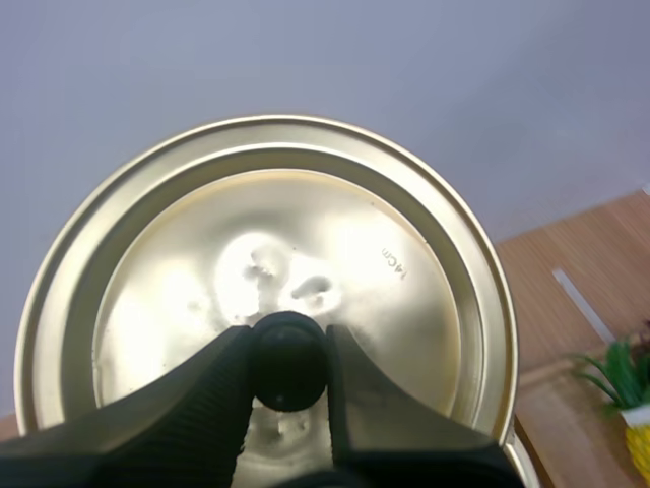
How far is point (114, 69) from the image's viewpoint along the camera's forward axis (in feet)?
0.617

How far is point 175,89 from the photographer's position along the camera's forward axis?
20.6 centimetres

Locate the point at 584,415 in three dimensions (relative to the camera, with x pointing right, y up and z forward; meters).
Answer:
(0.229, -0.157, 0.355)

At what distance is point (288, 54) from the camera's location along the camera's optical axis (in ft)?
0.687

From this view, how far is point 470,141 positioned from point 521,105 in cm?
4.4

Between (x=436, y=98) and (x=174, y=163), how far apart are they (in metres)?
0.184

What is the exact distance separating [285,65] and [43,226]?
187mm

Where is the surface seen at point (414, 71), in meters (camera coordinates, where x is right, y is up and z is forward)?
(0.051, 0.106, 0.243)

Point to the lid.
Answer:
(273, 264)

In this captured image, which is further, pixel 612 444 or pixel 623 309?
pixel 623 309

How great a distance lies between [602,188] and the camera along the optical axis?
17.87 inches

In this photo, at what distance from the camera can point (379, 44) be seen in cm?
22.1

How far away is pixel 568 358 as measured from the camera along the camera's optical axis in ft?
1.213

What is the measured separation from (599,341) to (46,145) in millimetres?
487

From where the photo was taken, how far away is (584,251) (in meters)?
0.452

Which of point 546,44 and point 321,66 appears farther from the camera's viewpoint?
point 546,44

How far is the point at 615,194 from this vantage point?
476 mm
